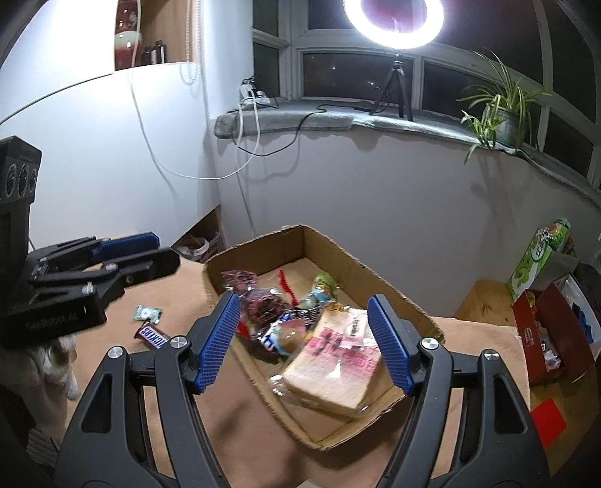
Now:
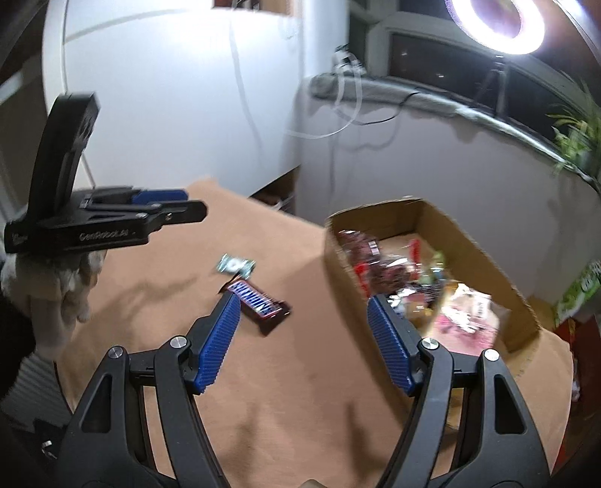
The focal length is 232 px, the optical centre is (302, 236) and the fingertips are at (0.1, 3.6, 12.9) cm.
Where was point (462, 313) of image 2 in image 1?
[336, 333]
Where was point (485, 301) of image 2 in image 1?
[363, 318]
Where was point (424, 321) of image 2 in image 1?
[295, 346]
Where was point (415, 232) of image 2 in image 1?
[305, 256]
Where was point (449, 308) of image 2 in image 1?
[322, 329]
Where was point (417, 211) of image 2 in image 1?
[301, 237]
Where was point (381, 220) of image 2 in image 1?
[265, 253]
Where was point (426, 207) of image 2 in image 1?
[308, 232]
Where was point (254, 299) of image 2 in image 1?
[158, 340]
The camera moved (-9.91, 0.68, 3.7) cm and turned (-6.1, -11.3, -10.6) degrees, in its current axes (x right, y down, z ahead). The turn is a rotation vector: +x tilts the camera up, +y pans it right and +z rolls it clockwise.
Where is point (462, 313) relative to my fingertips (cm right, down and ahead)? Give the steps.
Match in image 1: (336, 333)
Lens distortion: too large to triangulate
Depth ≈ 18.1 cm
Right of the camera ≈ 16.0 cm
Down from the camera ≈ 7.7 cm
From the fingertips = (right, down, depth) − fingertips = (16.0, 7.7, 18.1) − (0.1, 3.6, 12.9) = (15.9, 4.1, 5.2) cm
Between the fingers? no
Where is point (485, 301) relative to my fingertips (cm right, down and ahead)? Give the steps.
Match in image 1: (363, 318)
Lens distortion: too large to triangulate
Depth ≈ 18.1 cm
Right of the camera ≈ 19.4 cm
Down from the camera ≈ 6.9 cm
From the fingertips = (right, down, depth) − fingertips = (19.4, 6.9, 18.1) − (0.1, 3.6, 12.9) = (19.3, 3.3, 5.2) cm
Between the fingers? no
